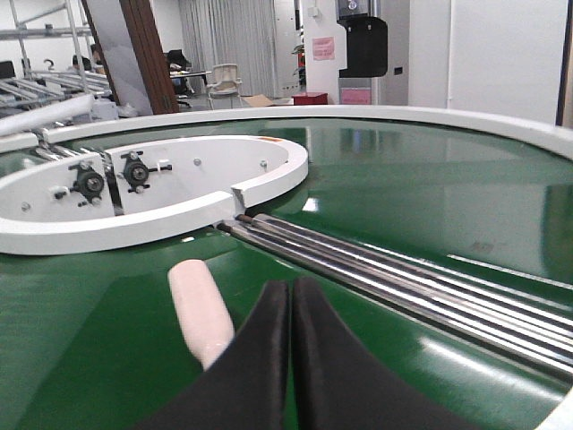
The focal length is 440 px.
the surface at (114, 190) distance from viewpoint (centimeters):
111
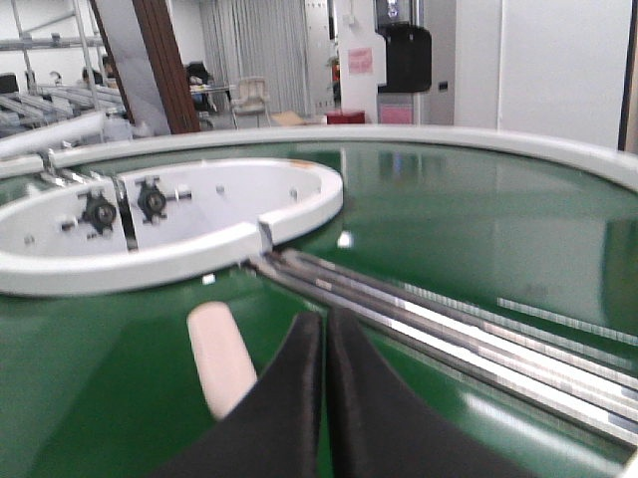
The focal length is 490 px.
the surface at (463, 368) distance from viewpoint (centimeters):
43
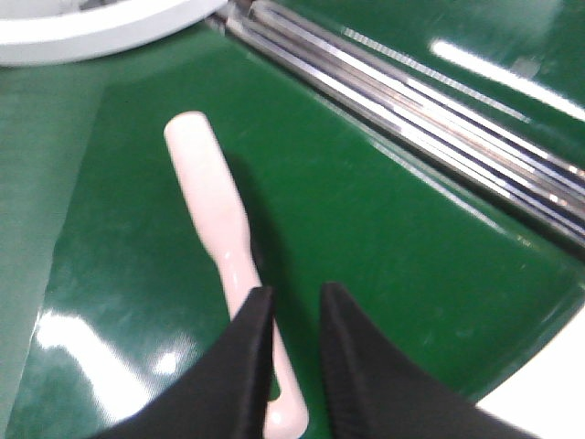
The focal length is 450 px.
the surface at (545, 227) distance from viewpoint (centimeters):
36
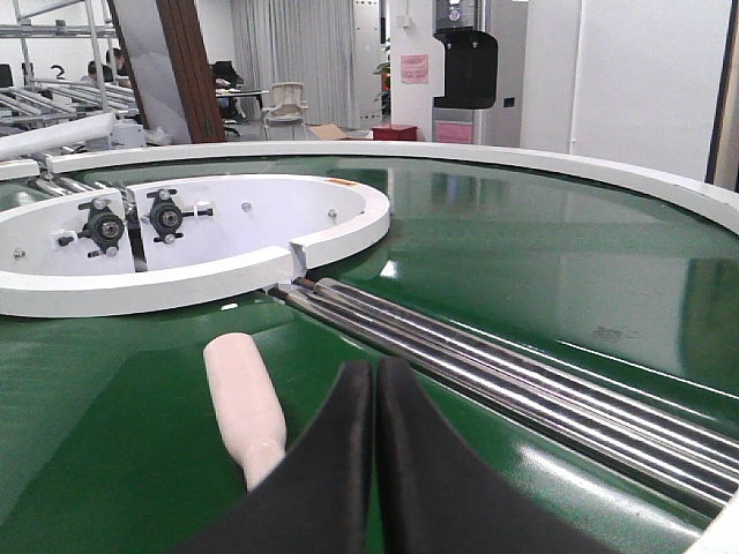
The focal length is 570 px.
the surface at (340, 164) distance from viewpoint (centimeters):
153
